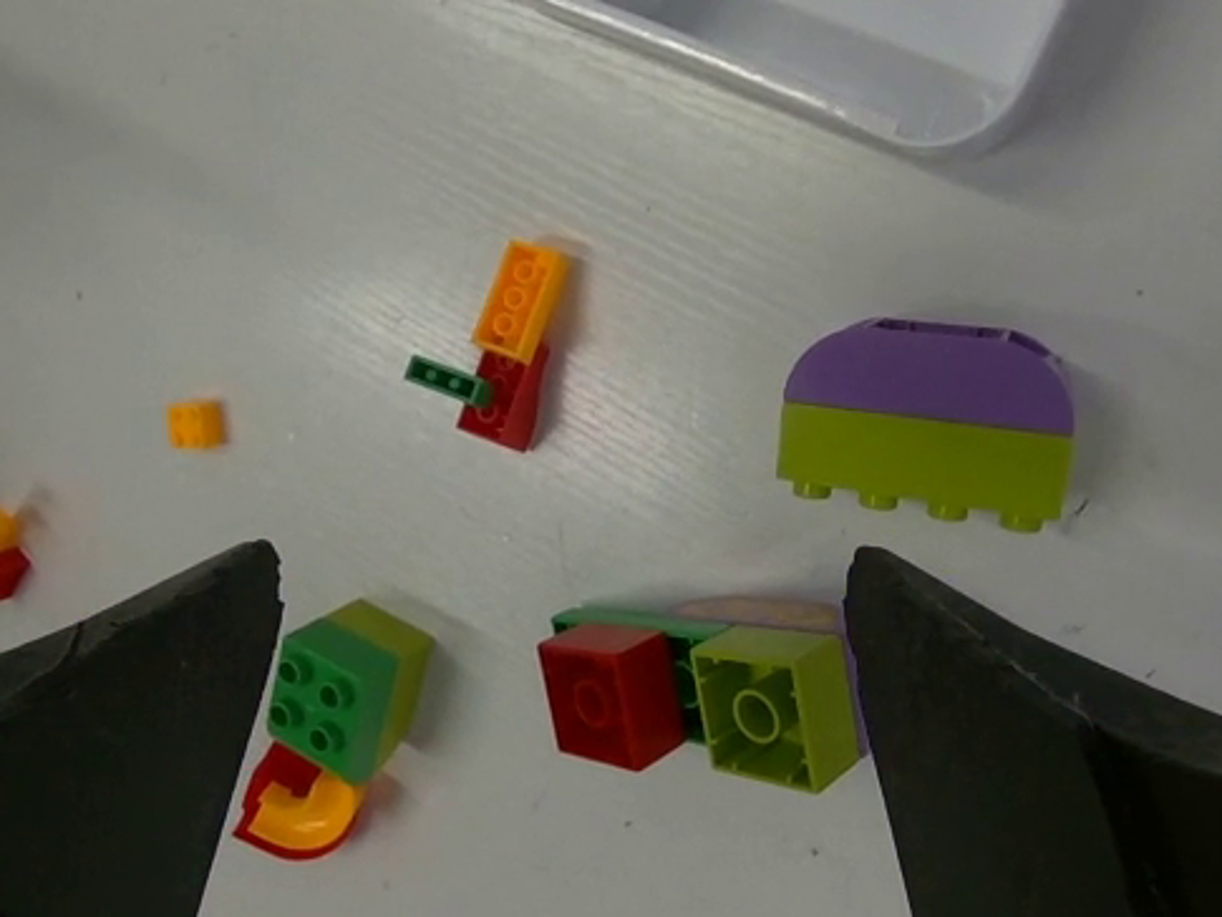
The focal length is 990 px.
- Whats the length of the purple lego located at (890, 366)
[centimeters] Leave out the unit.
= 5.7
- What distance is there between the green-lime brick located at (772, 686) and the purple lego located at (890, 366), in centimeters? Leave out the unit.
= 7.9
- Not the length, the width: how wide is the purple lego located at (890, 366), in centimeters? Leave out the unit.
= 2.1
